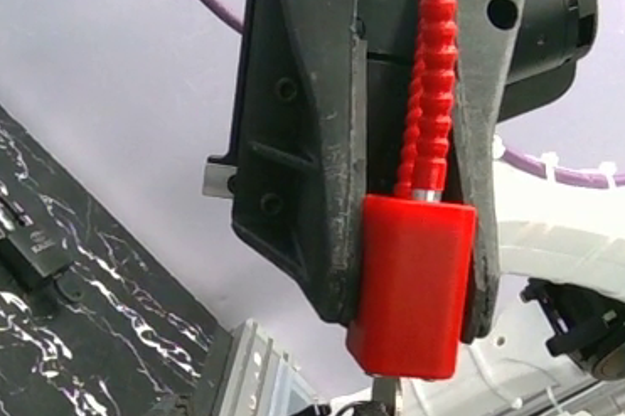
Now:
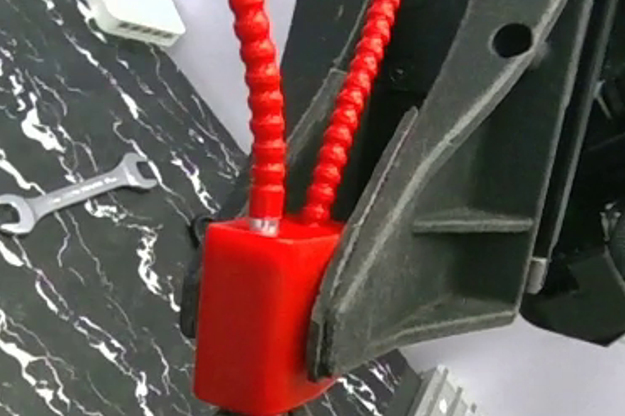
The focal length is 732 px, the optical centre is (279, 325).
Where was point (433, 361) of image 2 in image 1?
[241, 317]
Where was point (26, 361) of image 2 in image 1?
out of view
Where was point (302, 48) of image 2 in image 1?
moved
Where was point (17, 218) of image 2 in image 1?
out of view
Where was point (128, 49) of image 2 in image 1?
out of view
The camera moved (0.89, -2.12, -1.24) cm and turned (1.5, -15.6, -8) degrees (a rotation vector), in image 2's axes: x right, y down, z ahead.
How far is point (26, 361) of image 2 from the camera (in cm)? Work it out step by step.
Same point in image 1: out of view, so can't triangulate
Depth ≈ 50.1 cm
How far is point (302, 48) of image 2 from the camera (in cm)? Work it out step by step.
Same point in image 1: it moved, so can't triangulate
Depth ≈ 16.3 cm
